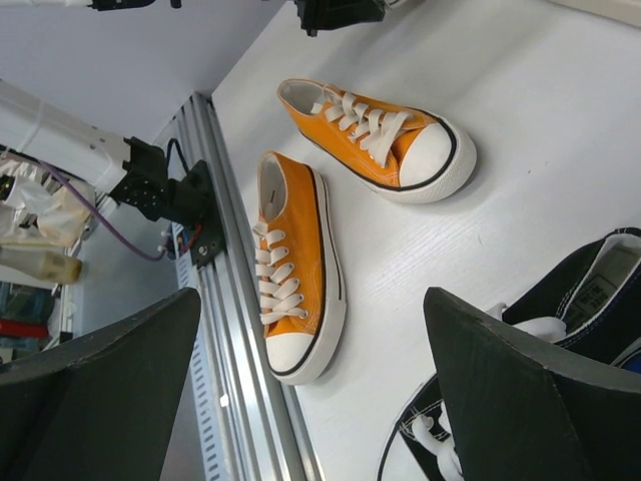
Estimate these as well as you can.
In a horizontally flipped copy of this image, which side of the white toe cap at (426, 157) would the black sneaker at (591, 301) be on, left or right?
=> Left.
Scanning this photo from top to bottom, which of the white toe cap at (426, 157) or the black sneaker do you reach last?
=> The black sneaker.
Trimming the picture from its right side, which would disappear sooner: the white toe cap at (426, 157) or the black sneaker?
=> The black sneaker.
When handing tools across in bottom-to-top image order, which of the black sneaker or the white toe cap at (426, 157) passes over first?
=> The black sneaker.
